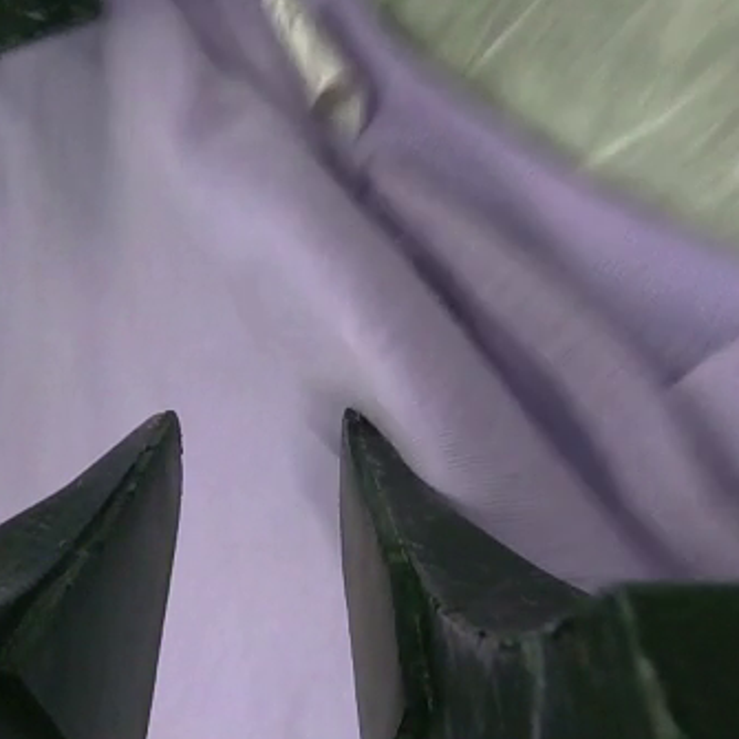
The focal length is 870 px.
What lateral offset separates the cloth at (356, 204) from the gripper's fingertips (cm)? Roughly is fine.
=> 2 cm to the right, more or less.
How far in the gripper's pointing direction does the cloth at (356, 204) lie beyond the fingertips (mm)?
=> 40 mm forward.
